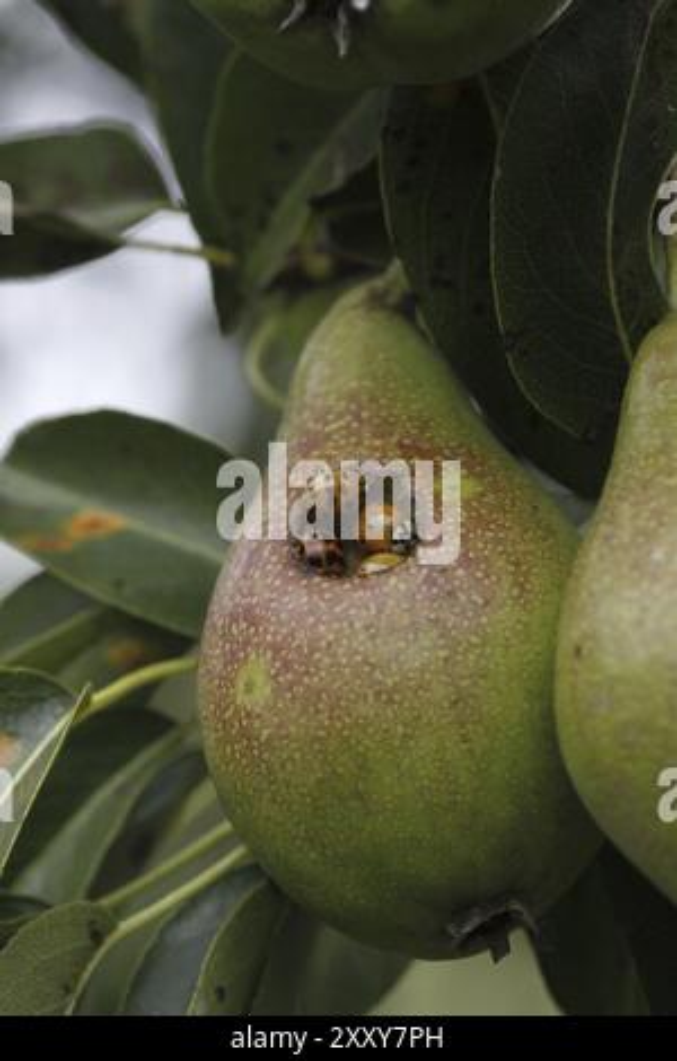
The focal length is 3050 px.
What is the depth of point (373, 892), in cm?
42.4
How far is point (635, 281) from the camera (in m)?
0.45
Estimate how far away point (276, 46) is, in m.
0.43
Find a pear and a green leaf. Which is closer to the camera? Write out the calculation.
Pear: pixel (398, 676), depth ≈ 41.5 cm
Green leaf: pixel (459, 267), depth ≈ 47.8 cm
Compare the depths: 41.5 < 47.8
Answer: pear
